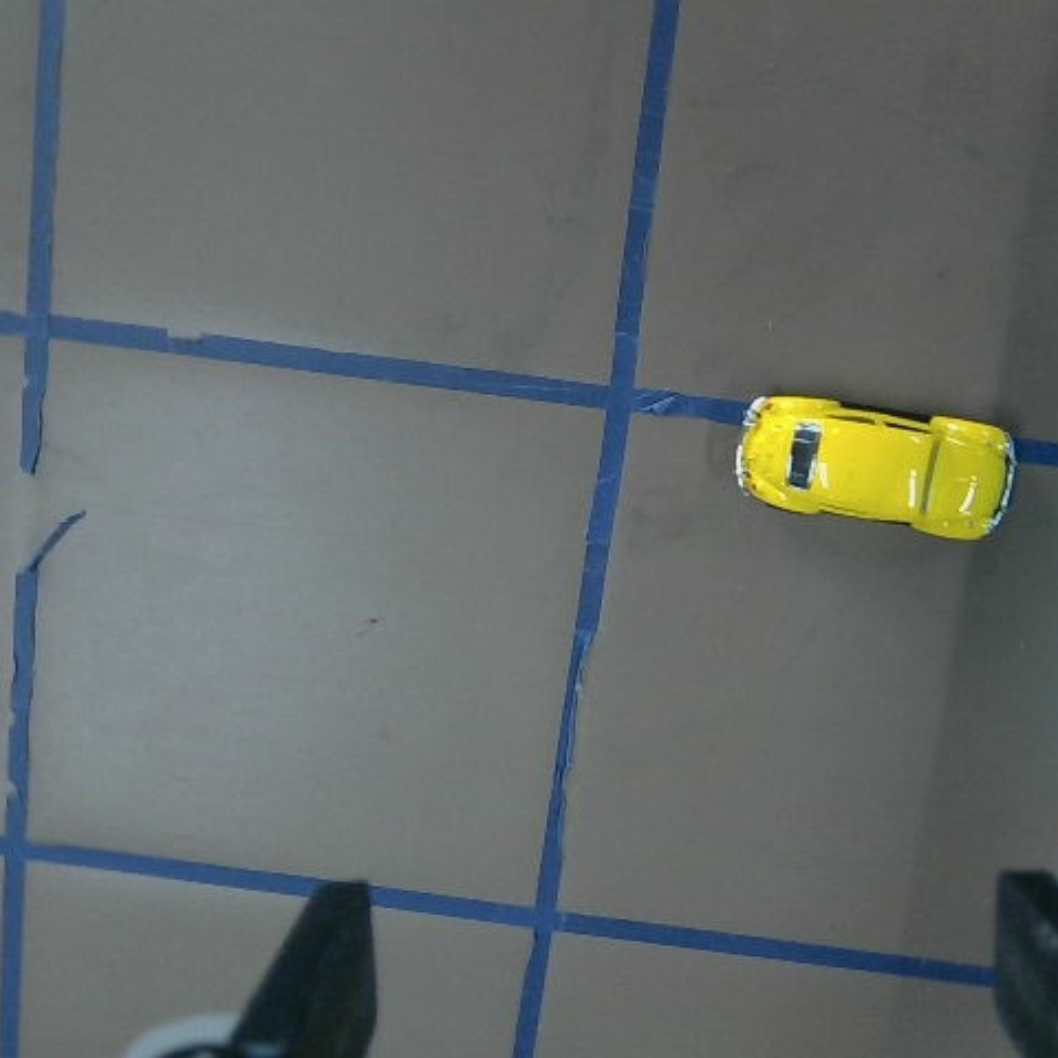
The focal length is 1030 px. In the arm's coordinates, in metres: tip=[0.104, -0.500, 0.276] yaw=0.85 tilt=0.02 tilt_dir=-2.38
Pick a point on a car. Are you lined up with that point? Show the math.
Car: at (814, 452)
Going straight down, the gripper lands at: (643, 589)
Gap right in the image ≈ 0.068 m
Gap up in the image ≈ 0.059 m
Image right, in the arm's axes = (cos(yaw), sin(yaw)) = (cos(0.85), sin(0.85)) = (0.660, 0.751)
Image up, in the arm's axes = (-sin(yaw), cos(yaw)) = (-0.751, 0.660)
Move = gap right * image right + gap up * image up = 0.068 * (0.660, 0.751) + 0.059 * (-0.751, 0.660) = (0.001, 0.090) m
Goal = tip + move = (0.104, -0.500) + (0.001, 0.090) = (0.105, -0.410) m
Length of the move = sqrt(0.001^2 + 0.090^2) = 0.090 m
Lined up (within 0.02 m)? 0.090 >= 0.02, so no
